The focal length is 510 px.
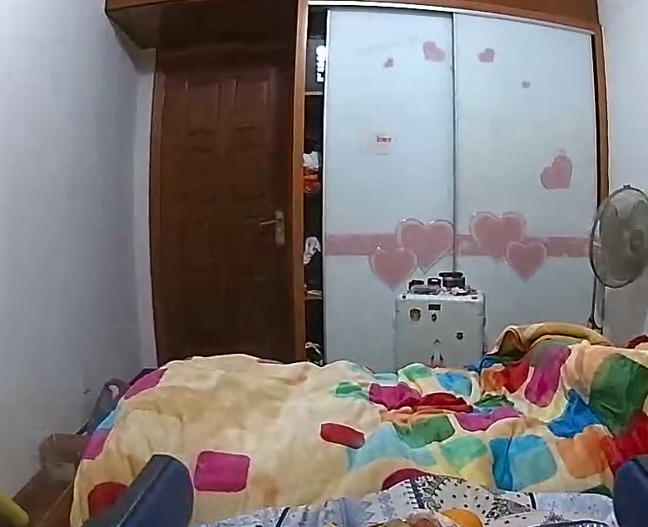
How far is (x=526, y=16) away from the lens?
225.2 cm

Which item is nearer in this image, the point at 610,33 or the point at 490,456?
the point at 490,456

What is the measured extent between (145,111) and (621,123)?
2.633 metres

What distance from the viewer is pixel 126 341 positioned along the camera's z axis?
2719 mm

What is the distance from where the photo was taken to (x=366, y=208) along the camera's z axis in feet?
7.733

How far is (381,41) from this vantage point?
230.5 centimetres

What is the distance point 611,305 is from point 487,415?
1631 mm

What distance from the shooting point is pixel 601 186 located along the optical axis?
7.567ft

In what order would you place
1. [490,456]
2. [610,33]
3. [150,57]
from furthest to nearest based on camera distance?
[150,57] → [610,33] → [490,456]

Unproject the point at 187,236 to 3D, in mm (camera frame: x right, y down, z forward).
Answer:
(-805, -165, 2942)

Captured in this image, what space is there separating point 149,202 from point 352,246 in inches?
52.45

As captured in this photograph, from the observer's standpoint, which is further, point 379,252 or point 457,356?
point 379,252

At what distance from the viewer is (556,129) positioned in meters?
2.299

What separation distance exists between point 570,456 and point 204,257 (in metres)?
2.488

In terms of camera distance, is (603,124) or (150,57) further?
(150,57)

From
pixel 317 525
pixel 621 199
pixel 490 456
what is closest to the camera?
pixel 317 525

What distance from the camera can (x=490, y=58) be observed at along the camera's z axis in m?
2.288

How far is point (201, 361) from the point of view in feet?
3.860

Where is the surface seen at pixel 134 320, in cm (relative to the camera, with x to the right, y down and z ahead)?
(-112.6, 30.8, 286.3)

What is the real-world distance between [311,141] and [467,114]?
0.754 meters

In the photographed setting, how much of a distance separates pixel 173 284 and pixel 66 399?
1140 mm

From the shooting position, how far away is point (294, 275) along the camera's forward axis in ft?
7.644

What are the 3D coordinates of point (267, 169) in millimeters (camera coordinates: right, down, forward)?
(-332, -540, 2907)
